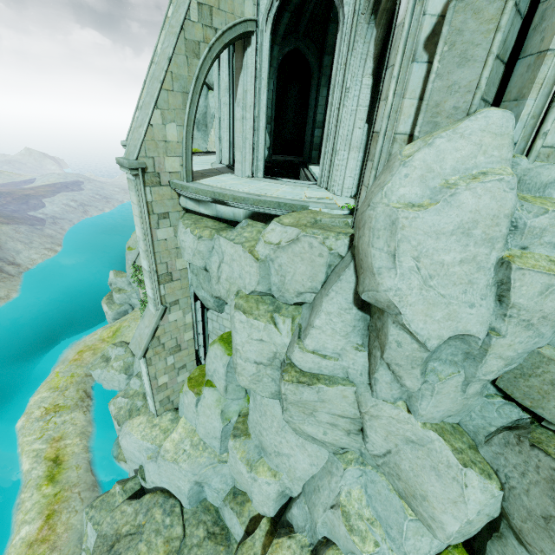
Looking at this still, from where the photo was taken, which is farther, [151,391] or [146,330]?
[151,391]

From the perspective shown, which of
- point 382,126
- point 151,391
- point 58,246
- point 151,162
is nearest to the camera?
point 382,126

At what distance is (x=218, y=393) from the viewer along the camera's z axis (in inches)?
377

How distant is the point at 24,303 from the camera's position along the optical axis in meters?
27.9

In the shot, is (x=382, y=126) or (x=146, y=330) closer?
(x=382, y=126)

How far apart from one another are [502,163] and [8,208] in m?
59.8

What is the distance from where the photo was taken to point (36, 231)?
38.9m

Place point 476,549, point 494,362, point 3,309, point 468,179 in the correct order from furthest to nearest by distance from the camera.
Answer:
point 3,309 > point 476,549 > point 494,362 > point 468,179

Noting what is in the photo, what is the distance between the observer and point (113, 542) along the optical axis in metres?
9.12

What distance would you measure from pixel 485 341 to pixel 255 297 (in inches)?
181

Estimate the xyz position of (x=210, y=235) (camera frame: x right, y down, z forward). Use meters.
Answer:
(-1.77, -1.11, 7.32)

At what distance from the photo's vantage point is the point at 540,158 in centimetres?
349

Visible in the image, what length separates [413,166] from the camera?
3508 millimetres

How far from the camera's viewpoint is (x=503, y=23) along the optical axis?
3.15 m

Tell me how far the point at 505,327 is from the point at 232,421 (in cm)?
895

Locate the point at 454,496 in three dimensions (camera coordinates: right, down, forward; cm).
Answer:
(269, 332, 421)

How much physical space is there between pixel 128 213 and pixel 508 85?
211 ft

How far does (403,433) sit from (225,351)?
18.3ft

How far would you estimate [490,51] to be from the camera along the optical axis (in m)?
3.28

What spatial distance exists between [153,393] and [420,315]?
1117 cm

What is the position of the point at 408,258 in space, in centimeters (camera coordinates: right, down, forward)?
(162, -23, 342)

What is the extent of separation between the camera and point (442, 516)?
439 cm

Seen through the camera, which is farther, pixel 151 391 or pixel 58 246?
pixel 58 246
